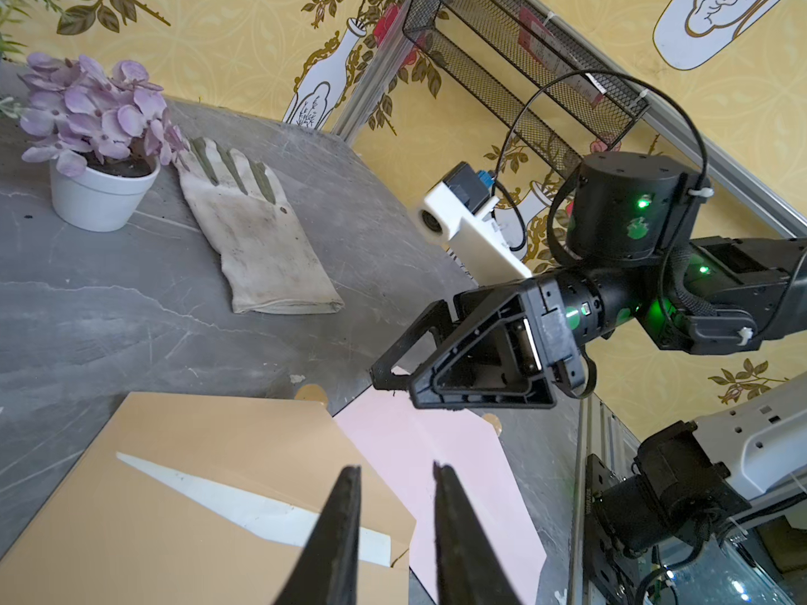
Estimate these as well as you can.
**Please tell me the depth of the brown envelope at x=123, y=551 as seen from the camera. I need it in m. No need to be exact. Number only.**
0.19

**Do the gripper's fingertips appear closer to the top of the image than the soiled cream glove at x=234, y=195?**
no

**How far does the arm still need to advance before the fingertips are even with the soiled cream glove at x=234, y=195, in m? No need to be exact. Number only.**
0.36

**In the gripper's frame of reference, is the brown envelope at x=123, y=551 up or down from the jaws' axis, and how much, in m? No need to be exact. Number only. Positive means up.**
-0.11

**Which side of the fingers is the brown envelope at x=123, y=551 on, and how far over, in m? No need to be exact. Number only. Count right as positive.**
-0.13

